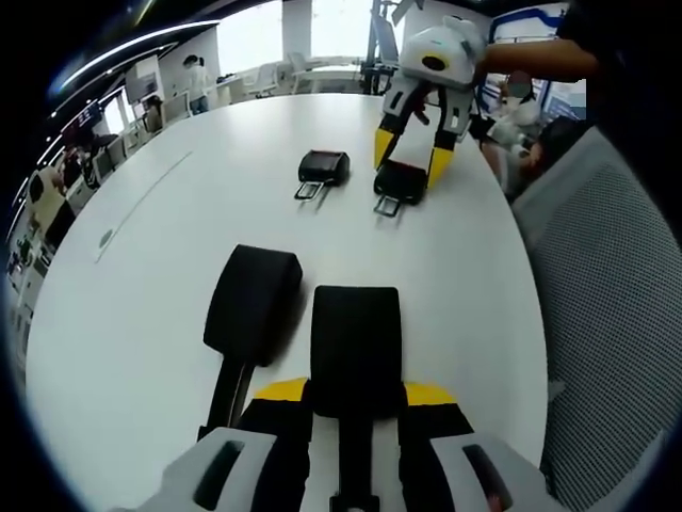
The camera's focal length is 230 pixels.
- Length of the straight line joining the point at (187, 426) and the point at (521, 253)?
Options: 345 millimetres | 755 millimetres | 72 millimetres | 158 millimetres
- 345 millimetres
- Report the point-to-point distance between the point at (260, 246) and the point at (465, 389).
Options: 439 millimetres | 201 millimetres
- 201 millimetres
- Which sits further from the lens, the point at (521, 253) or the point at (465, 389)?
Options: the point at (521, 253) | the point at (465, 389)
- the point at (521, 253)
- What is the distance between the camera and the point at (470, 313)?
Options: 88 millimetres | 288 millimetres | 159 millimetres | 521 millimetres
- 159 millimetres
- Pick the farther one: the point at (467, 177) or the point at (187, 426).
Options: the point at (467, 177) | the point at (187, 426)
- the point at (467, 177)
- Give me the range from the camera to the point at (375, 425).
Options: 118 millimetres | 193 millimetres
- 118 millimetres
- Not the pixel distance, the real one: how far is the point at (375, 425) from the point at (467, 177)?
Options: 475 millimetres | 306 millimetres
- 306 millimetres
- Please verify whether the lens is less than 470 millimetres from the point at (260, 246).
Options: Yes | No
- Yes
